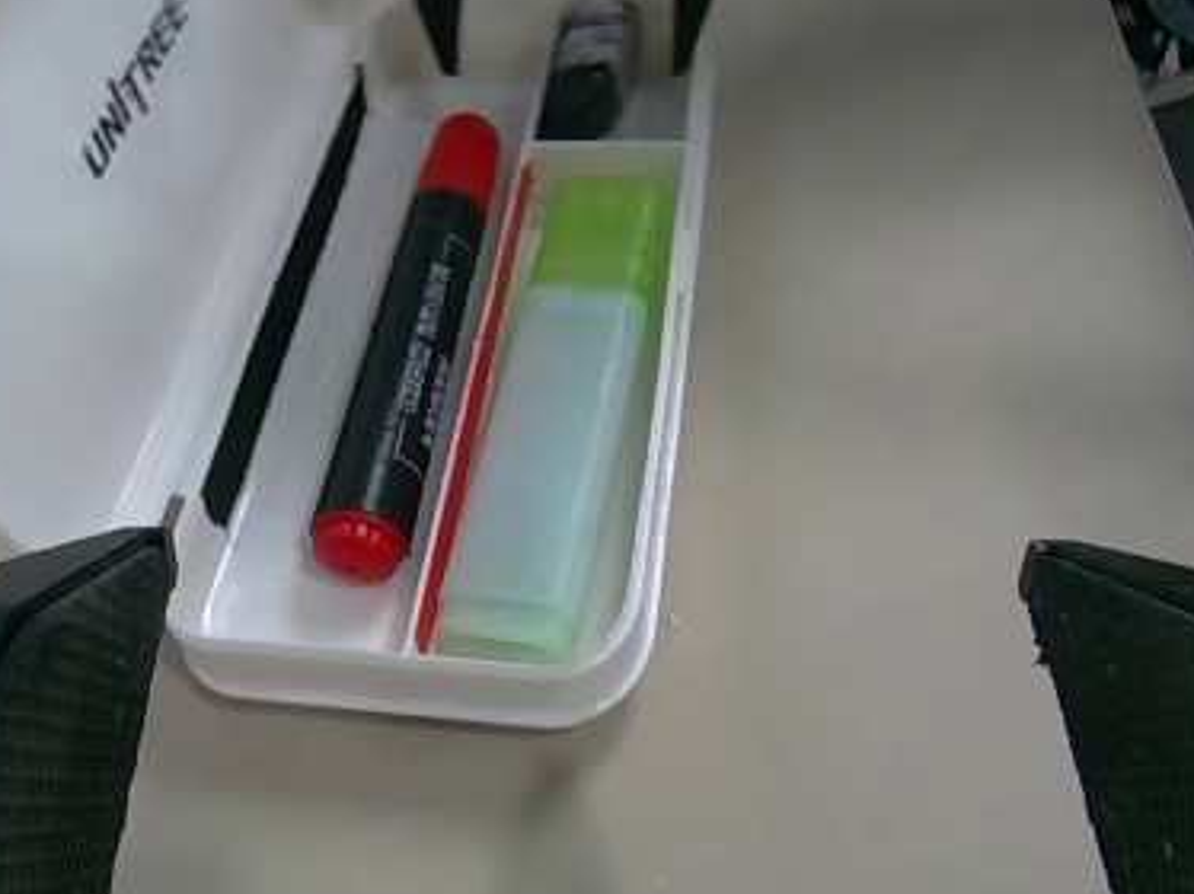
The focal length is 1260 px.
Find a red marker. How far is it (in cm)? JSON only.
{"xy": [403, 362], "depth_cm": 23.8}
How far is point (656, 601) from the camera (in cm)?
20.5
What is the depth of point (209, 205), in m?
0.26
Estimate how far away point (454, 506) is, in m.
0.22
